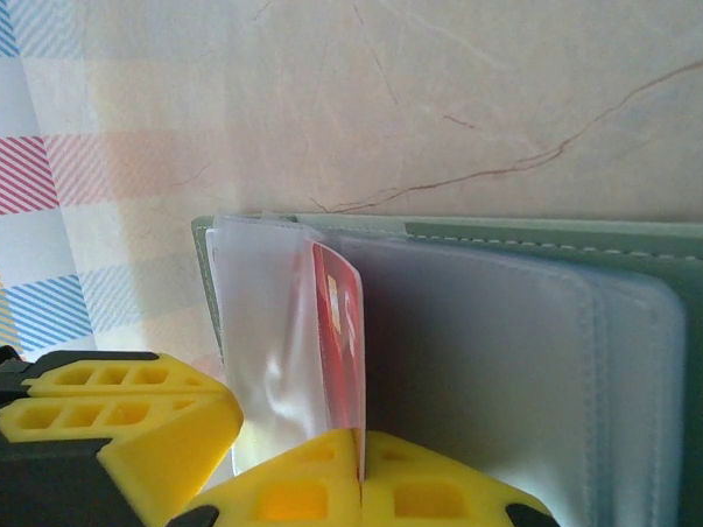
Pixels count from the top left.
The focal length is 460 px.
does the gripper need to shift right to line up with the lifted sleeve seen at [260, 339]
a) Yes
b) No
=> b)
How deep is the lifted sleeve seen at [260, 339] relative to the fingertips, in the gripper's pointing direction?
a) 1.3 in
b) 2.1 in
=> b)
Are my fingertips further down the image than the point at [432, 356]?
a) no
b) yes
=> b)
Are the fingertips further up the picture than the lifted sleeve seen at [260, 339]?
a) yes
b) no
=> b)
